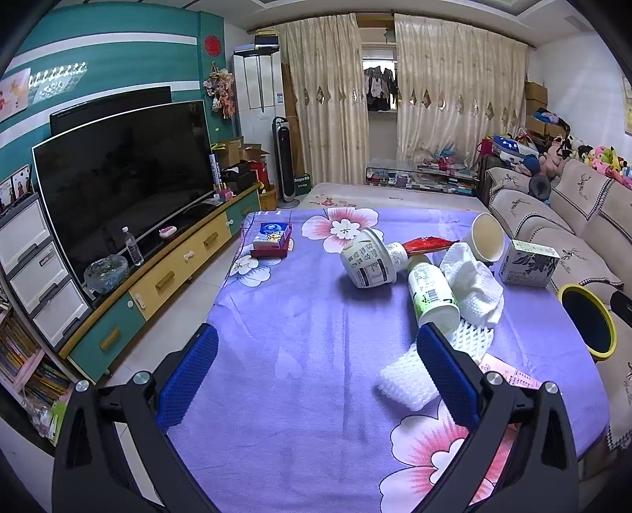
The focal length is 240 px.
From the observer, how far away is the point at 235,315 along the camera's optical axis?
0.332 meters

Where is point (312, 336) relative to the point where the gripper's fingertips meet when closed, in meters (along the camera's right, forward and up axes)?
(-0.002, 0.165, -0.061)

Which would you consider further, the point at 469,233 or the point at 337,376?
the point at 469,233

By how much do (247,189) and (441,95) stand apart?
2.370m

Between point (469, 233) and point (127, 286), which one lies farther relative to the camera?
point (127, 286)

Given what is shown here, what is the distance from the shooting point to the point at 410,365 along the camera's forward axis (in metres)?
0.222

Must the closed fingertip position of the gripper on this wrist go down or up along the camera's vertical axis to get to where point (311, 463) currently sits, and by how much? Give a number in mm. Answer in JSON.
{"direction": "down", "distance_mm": 151}

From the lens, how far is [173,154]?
4.810ft

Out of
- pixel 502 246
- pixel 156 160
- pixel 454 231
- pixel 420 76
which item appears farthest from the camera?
pixel 420 76

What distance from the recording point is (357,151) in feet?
8.543

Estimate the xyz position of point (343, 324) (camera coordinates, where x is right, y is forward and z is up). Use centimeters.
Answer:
(3.8, 30.9, -8.4)

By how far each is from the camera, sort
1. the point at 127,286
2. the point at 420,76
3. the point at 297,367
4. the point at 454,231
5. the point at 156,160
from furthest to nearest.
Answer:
the point at 420,76, the point at 156,160, the point at 127,286, the point at 454,231, the point at 297,367

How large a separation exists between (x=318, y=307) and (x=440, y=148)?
2.884 metres

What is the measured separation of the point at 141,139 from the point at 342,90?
2.139 meters

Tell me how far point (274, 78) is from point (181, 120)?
1.191 meters

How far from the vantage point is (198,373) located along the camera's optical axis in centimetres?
8.6

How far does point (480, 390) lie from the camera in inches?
2.22

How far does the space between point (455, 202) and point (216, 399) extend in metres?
2.411

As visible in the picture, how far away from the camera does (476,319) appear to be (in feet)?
0.809

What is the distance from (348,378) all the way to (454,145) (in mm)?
2997

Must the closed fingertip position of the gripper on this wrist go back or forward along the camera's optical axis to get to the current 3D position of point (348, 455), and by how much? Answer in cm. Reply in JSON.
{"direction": "forward", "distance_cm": 3.9}

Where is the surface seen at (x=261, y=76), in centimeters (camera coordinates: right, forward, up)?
(-54.8, 195.4, 192.5)

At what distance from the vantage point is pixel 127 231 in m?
1.043

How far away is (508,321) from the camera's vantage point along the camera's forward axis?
0.269m

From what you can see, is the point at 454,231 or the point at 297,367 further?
the point at 454,231

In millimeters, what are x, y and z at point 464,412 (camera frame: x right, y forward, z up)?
(49, 56, -50)

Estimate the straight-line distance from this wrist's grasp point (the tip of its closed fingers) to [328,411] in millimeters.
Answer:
144
